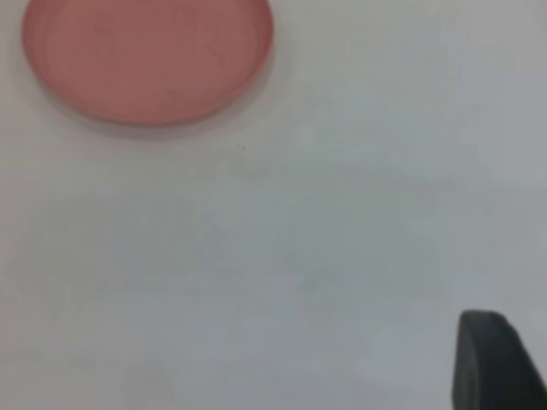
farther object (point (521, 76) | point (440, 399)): Point (521, 76).
